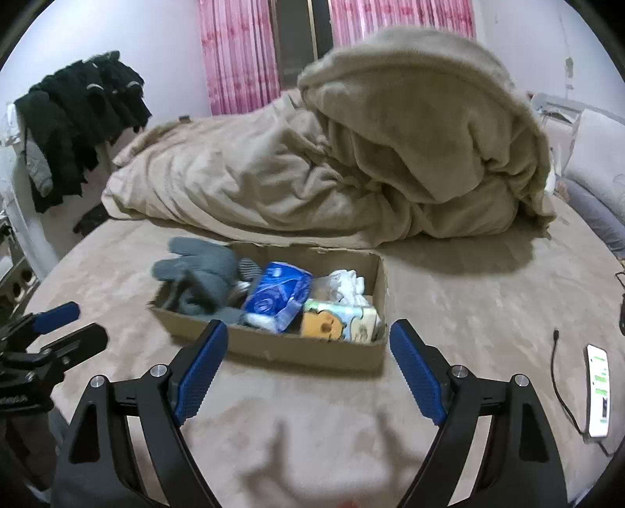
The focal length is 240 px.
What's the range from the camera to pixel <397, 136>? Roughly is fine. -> 26 centimetres.
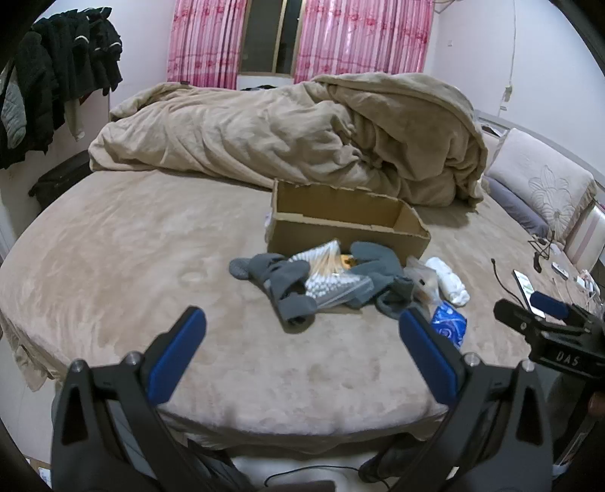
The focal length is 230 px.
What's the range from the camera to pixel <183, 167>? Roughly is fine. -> 51 centimetres.
